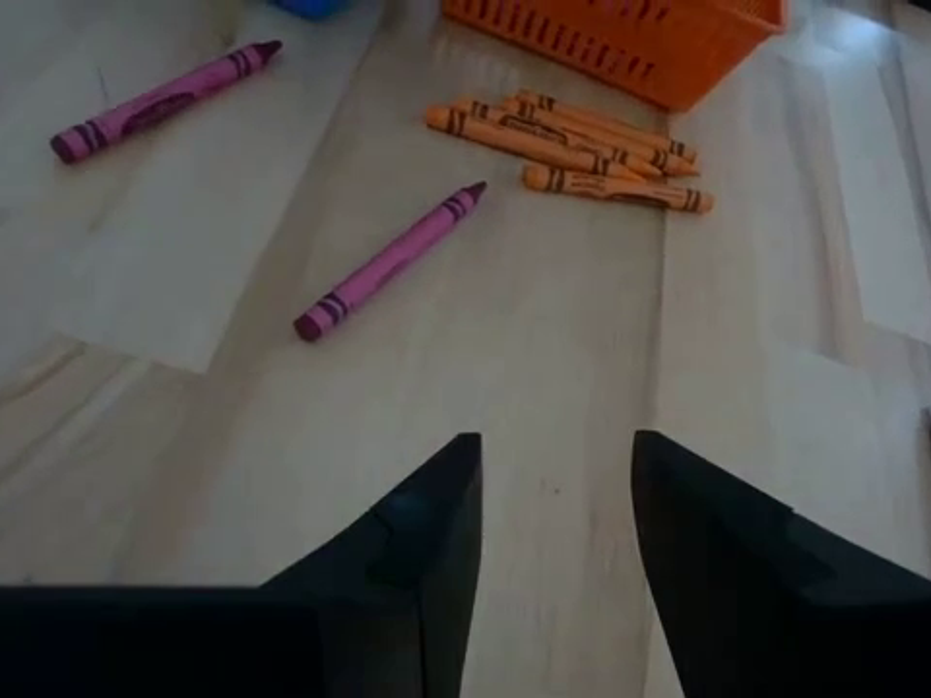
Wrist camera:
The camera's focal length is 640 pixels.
<question>A guess about which side of the orange crayon seen at (485, 113) the magenta crayon seen at (132, 117) is on turned out correct. Which side was guessed, left or right?</question>
<answer>left</answer>
<question>In a horizontally flipped copy of this photo, which side of the orange crayon seen at (485, 113) would the magenta crayon seen at (132, 117) be on: left or right?</question>
<answer>right</answer>
